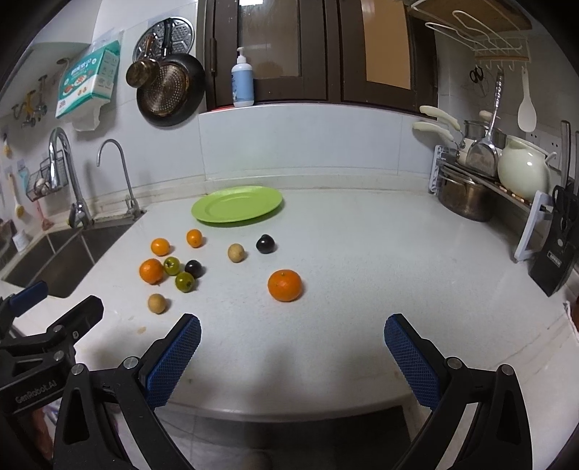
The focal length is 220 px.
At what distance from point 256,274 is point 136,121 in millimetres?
625

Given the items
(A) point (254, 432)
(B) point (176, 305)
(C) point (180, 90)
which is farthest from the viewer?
(C) point (180, 90)

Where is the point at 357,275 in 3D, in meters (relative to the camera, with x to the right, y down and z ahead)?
(0.093, 0.038, 0.310)

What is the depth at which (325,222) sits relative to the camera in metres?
0.449

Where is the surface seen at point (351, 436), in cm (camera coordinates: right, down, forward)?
(5.2, 16.6, 14.0)

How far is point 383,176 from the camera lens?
1.997 ft

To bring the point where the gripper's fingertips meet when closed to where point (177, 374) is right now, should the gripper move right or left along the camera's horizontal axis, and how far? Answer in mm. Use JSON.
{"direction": "left", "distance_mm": 51}

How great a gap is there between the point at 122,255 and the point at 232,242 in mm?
248

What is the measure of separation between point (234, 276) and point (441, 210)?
1.840ft

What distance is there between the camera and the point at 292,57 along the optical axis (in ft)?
1.591

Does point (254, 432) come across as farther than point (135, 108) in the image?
No

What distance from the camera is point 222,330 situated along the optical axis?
0.233 meters

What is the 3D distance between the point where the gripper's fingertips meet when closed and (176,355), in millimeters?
73

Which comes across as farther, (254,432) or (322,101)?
(322,101)

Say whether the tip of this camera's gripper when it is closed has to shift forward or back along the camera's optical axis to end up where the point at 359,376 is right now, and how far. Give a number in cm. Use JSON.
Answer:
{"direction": "forward", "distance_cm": 5.3}

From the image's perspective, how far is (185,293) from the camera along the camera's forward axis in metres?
0.282

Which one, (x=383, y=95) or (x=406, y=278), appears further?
(x=383, y=95)

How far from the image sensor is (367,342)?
0.216 metres

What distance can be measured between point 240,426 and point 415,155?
0.761m

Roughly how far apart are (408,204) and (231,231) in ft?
1.490

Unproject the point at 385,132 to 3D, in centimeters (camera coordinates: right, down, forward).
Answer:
(27.2, -33.9, 54.5)

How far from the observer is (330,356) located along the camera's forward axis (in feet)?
0.672

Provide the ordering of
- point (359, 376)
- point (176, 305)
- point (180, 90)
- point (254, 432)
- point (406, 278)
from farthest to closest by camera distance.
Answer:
point (180, 90) > point (406, 278) > point (176, 305) > point (359, 376) > point (254, 432)

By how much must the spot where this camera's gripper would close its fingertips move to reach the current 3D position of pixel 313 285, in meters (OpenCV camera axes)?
(0.027, 0.012, 0.167)

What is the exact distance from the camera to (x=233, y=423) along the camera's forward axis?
6.12 inches

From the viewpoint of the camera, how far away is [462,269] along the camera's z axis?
0.306 m

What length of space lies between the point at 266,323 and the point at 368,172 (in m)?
0.545
